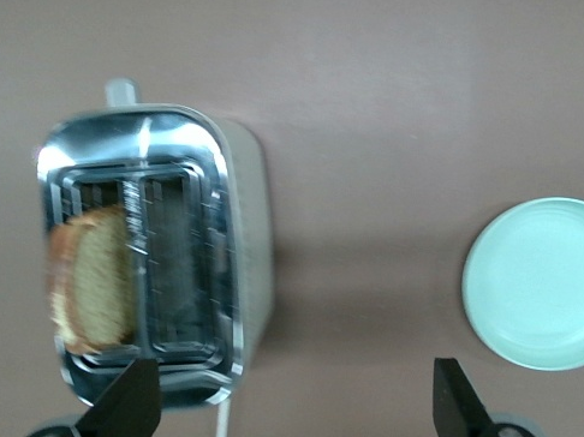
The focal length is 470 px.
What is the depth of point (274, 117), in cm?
53.7
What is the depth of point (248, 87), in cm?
53.5
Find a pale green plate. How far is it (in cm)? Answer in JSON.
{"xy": [554, 280], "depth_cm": 53.7}
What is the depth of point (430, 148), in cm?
53.4
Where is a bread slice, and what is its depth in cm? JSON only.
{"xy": [91, 294], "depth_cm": 34.3}
